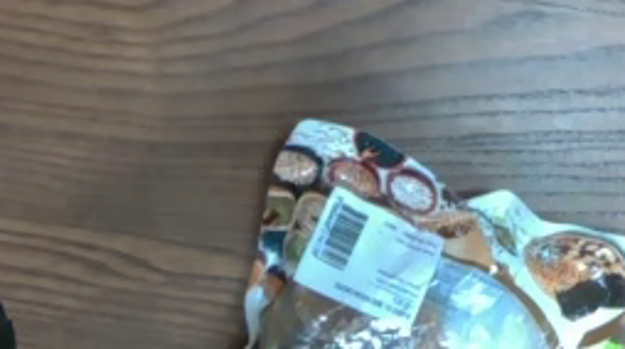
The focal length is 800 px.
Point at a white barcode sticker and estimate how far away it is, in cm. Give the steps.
Pixel: (367, 264)
Endpoints: (315, 233), (427, 284)
Apparent size = √((427 − 315)² + (284 − 233)²) = 123 px
Actual size ≈ 4.7 cm
Distance = focal length × actual size / apparent size = 800 × 4.7 / 123 = 30.6 cm
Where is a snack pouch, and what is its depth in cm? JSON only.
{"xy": [439, 303], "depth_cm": 30.3}
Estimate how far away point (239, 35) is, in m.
0.348
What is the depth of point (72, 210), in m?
0.341
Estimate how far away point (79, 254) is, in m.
0.339
